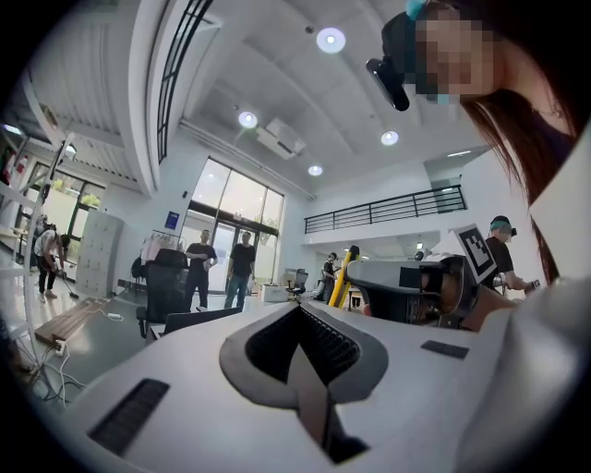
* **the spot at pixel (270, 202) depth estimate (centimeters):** 592
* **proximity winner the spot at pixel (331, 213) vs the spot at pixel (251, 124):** spot at pixel (251, 124)
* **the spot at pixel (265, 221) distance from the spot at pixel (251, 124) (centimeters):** 354
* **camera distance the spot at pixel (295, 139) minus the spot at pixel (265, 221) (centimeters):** -144
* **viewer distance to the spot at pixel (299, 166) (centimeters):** 642
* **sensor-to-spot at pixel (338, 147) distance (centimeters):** 515
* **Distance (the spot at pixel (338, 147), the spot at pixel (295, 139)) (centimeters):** 208
